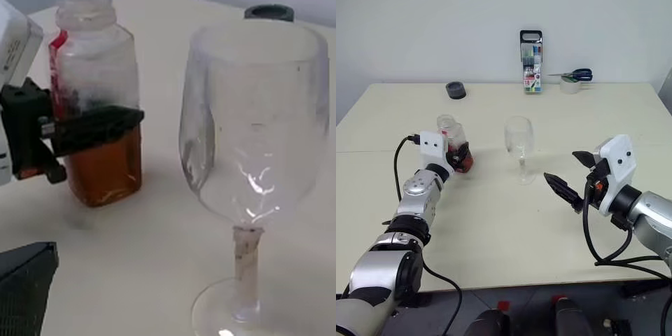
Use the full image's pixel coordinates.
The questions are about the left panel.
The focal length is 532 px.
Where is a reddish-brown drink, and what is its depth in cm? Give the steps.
Location: (111, 167)
Endpoints: (72, 187), (139, 157)
Size in pixels = √((139 − 72)² + (187 − 157)²) = 73 px
Physical size ≈ 5.8 cm
Depth = focal length × physical size ÷ size in pixels = 532 × 5.8 ÷ 73 = 42.3 cm
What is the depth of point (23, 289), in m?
0.084
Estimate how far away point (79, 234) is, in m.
0.414
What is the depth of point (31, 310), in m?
0.088
